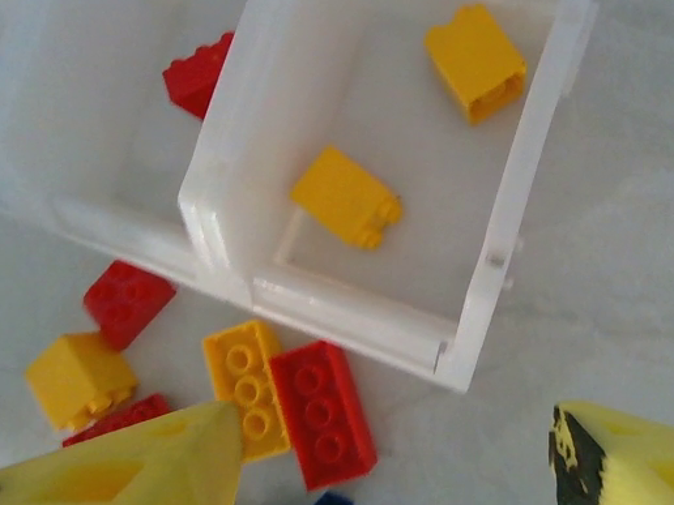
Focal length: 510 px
Operator: Looking at the wrist camera feed, what's the up/down separation between the yellow brick at (480,67) and the gripper's pointing line? Say it as you would aloud.
Robot: up by four centimetres
Operator: For the next grasp on the yellow lego at (80,377), shift left or shift right?
Robot: left
Operator: how far is the yellow brick at (480,67) in front of gripper along the direction its pointing
Say it as you would aloud.
Robot: seventeen centimetres
Operator: Left/right offset of the yellow brick at (480,67) with respect to the end effector? Say it as you would aloud.
Robot: right by four centimetres
